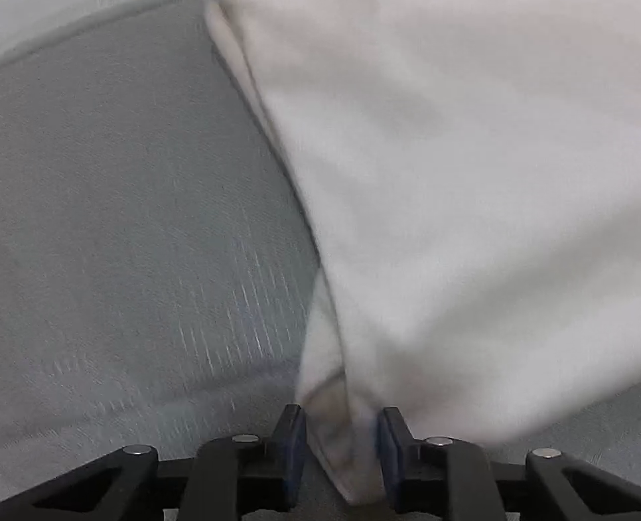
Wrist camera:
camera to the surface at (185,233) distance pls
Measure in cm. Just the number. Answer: 19.3
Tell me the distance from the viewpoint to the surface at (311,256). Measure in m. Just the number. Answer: 0.192
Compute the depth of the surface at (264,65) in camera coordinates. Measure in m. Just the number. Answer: 0.184
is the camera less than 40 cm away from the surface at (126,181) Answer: yes
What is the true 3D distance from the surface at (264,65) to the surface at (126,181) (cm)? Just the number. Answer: 7.5
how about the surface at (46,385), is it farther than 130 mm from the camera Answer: yes
